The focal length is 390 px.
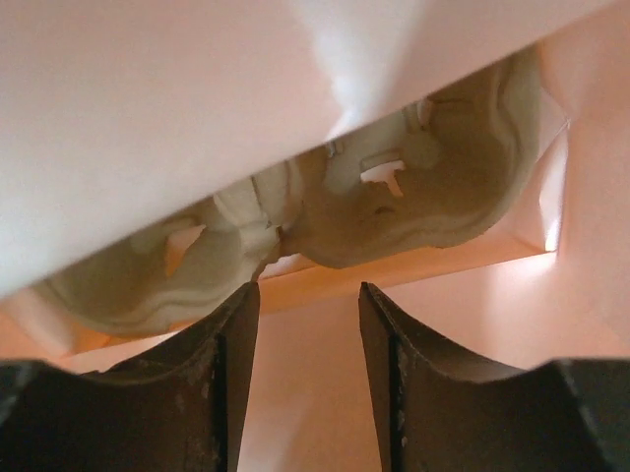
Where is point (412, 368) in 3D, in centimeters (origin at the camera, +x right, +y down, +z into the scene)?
(1.8, 2.4, 7.0)

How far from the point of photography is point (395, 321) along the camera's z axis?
102 millimetres

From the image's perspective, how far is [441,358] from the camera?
7.7 centimetres

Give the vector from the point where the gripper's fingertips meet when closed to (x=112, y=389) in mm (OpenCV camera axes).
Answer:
(-21, -3, -106)

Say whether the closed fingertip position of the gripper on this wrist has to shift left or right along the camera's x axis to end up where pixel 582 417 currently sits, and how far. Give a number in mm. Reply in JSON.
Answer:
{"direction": "right", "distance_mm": 24}

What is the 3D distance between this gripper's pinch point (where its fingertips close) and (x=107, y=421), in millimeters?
107

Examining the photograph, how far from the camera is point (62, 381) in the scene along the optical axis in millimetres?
36

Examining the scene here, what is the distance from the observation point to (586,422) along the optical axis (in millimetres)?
31

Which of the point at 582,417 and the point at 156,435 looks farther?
the point at 156,435

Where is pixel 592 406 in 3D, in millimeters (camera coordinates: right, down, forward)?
(23, 14, 32)

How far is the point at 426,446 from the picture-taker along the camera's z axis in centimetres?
6.7

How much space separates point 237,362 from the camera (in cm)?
10.7

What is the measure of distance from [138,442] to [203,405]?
23 millimetres

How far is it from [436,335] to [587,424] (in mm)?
62

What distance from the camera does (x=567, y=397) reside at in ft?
0.108

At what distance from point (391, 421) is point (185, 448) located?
0.050 m

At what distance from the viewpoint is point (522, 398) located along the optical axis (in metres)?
0.039

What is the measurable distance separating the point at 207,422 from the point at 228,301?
45mm

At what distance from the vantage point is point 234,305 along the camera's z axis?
0.119 meters

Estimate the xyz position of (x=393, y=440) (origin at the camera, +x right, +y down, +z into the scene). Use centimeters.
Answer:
(1.9, 4.7, 8.9)

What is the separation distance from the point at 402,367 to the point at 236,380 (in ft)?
0.167
